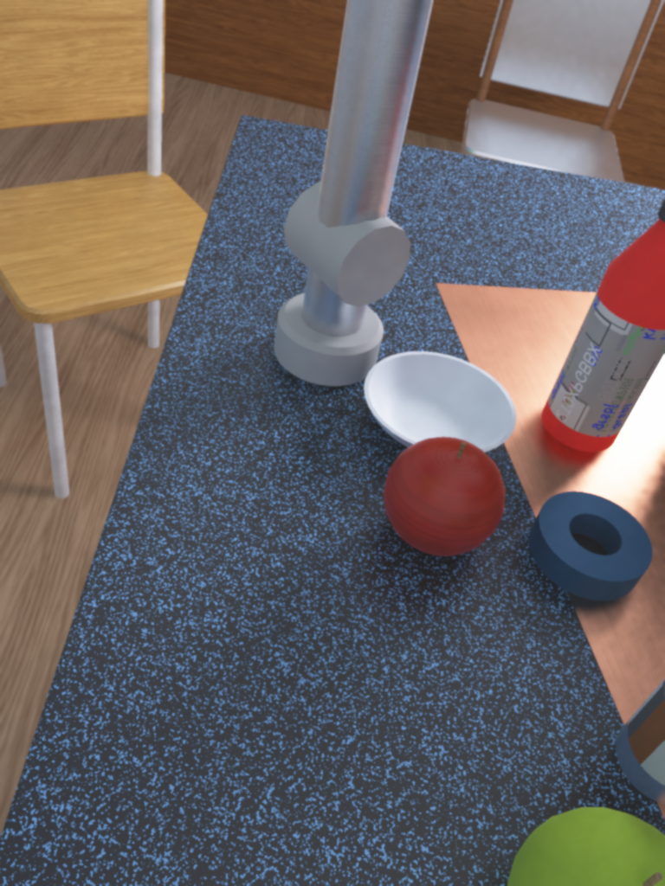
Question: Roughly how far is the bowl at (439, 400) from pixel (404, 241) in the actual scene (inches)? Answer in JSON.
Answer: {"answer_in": 4.6}

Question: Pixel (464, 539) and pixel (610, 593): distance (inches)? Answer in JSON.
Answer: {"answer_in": 3.8}

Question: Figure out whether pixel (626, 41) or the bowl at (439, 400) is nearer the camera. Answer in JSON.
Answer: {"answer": "bowl at (439, 400)"}

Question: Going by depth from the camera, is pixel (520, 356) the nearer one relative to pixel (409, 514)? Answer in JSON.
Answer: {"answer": false}

